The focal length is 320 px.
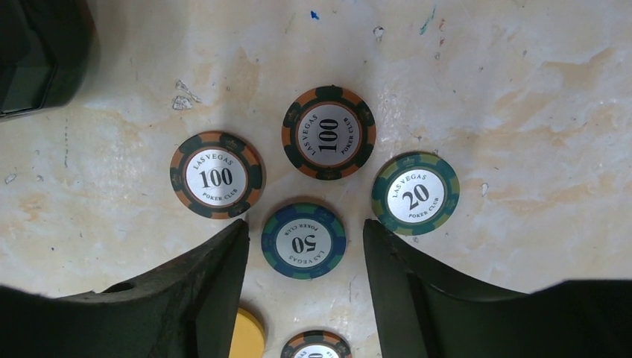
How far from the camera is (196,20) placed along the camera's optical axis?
12.3cm

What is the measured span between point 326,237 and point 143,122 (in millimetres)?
95

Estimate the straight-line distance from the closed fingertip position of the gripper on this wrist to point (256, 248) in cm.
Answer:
2.9

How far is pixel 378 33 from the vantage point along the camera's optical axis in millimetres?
126

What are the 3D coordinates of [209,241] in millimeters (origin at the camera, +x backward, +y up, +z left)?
(-111, -21, 37)

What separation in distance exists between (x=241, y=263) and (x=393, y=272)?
0.065 m

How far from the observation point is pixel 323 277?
16.2 centimetres

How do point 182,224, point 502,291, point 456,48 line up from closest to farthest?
point 502,291, point 456,48, point 182,224

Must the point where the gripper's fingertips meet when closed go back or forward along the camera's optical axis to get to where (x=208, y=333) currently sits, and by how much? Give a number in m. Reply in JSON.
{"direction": "back", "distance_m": 0.060}

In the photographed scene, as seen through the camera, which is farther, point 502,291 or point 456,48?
point 456,48

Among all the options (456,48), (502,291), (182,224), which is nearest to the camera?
(502,291)

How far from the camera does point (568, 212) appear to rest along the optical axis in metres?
0.154

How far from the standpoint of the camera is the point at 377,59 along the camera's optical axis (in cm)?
12.9

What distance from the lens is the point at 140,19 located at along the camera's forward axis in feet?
0.399

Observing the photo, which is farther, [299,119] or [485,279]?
[485,279]

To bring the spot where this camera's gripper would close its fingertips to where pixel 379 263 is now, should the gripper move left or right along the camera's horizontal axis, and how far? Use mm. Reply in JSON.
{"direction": "right", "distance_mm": 26}

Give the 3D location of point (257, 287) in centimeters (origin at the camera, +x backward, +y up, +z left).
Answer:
(-16.2, -5.4, 3.0)

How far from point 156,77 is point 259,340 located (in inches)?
5.26

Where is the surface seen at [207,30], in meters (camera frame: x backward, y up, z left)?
(-0.124, 0.058, 0.042)

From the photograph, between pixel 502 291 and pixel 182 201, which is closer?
pixel 502 291

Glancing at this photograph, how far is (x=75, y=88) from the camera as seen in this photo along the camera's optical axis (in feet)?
0.359

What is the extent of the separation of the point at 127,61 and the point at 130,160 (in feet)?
0.135

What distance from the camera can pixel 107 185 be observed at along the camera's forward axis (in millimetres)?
143

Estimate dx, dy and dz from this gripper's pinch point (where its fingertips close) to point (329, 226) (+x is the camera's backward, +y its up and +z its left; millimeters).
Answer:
(-2, -1, -10)

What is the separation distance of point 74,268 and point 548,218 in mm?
232

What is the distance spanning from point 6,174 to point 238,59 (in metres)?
0.115

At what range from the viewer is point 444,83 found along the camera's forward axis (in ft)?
0.435
